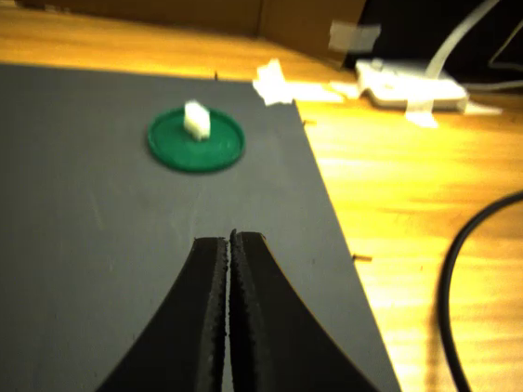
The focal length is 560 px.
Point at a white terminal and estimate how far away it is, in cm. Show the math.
Position in the image: (198, 124)
Edges: (184, 120), (209, 120)
Size in pixels = 209 - 184 = 25 px
True size ≈ 2.0 cm
Depth = focal length × true size / size in pixels = 560 × 2.0 / 25 = 44.8 cm
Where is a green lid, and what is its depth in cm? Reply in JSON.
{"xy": [173, 144], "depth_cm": 44.6}
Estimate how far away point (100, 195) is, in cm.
38.6
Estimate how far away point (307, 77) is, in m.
0.57
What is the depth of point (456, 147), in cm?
50.2
